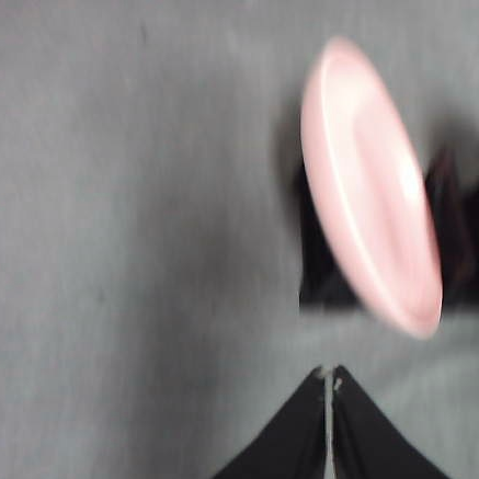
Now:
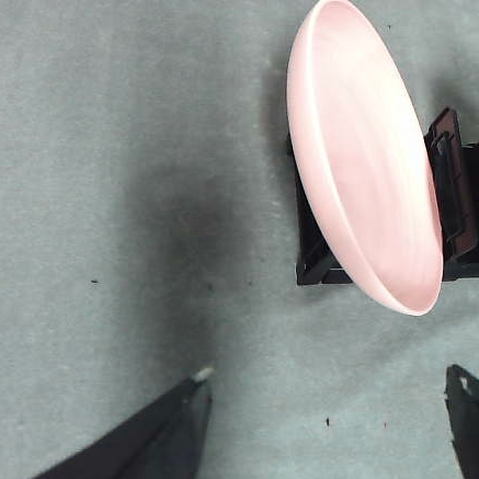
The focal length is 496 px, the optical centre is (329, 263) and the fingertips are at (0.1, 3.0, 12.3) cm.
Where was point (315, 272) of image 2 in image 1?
[316, 299]
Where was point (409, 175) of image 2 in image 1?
[410, 212]
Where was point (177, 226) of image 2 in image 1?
[186, 252]
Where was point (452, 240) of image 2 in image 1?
[451, 272]
